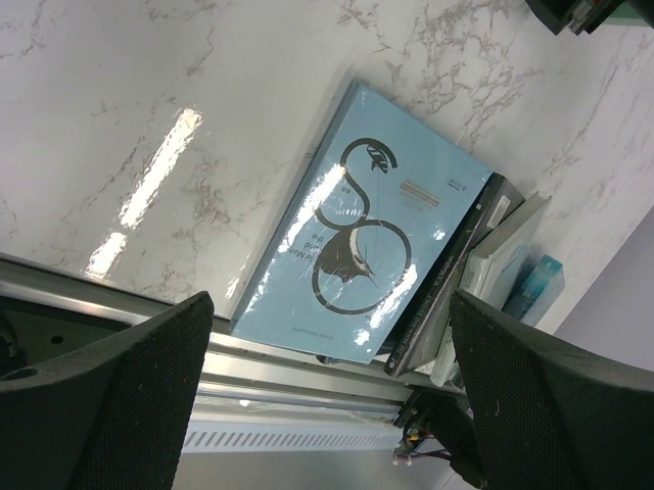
Query: Will moving the gripper forward by 0.2 metres undershoot the dark book at pixel [423, 321] at the fingertips? Write 1 for yes and 0 for no.
Result: 0
Query: Which way must the pale blue book at pixel [386, 191] move, left or right in the image, to line up with the gripper?
Result: left
Query: To reach the pale blue book at pixel [386, 191], which vertical direction in the picture must the dark book at pixel [423, 321] travel?
Result: up
